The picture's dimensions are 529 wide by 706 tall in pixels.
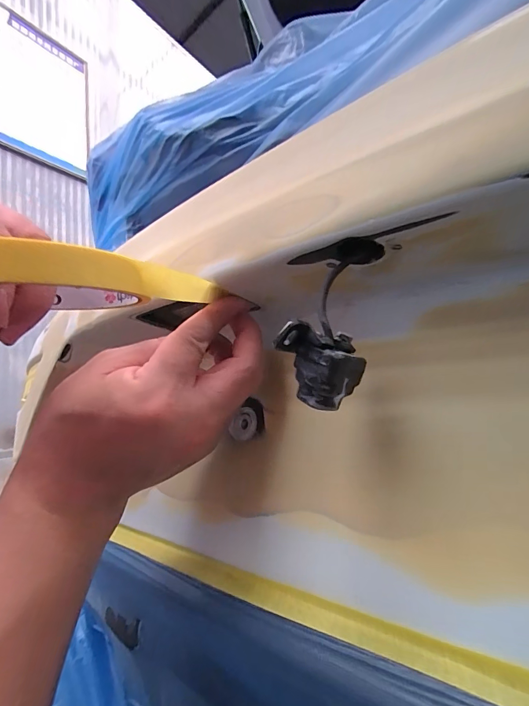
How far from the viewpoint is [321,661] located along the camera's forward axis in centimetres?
14.0

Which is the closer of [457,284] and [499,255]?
[499,255]

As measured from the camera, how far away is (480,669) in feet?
0.37

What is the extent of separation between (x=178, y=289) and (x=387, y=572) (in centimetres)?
16.4

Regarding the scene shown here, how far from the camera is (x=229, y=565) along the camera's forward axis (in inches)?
7.91

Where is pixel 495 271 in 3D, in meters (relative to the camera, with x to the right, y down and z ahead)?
(0.104, -0.036, 0.148)

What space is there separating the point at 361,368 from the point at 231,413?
3.02 inches

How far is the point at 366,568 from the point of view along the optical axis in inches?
5.77

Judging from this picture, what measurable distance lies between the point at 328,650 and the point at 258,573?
55 mm

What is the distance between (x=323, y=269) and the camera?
164mm

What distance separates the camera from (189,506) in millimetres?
234

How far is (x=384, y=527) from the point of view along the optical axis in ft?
0.48

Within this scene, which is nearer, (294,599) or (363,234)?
(363,234)

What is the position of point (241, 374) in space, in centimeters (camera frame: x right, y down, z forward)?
(-1.1, 1.2, 18.0)

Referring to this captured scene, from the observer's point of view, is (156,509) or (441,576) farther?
(156,509)

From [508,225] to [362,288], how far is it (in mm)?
69

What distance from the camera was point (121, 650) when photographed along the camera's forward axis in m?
0.39

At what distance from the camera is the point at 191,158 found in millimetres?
508

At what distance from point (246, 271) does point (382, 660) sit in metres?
0.18

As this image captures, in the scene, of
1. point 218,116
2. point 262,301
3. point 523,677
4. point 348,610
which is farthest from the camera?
point 218,116

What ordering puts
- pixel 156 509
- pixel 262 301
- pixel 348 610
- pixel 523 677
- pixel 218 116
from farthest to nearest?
pixel 218 116 > pixel 156 509 > pixel 262 301 > pixel 348 610 > pixel 523 677

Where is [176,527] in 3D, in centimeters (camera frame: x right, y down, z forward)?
(-6.2, 12.5, 23.9)

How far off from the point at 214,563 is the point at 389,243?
20.7cm
